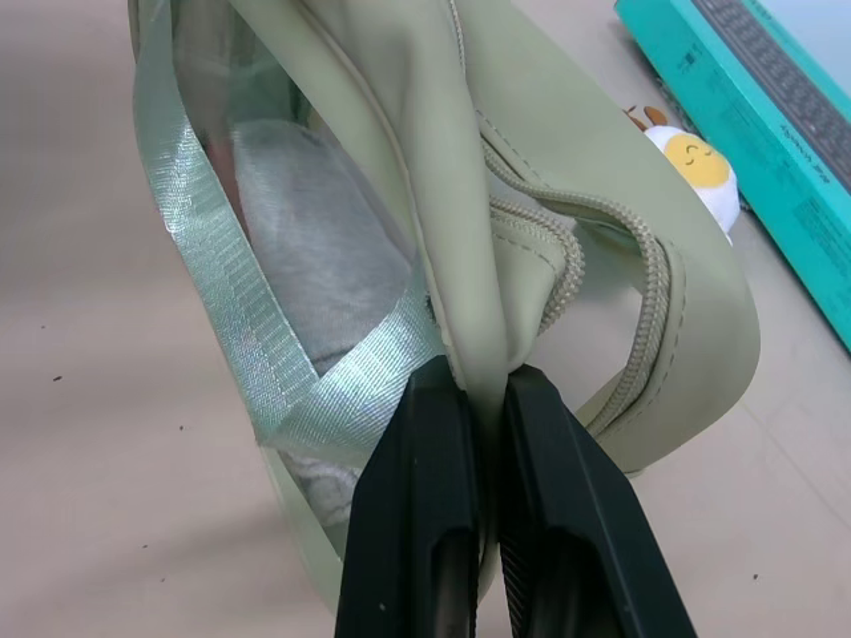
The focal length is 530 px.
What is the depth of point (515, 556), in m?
0.07
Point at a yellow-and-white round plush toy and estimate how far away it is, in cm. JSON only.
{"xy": [698, 162], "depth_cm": 35.5}
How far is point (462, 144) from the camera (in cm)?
8.2
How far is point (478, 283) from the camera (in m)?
0.08
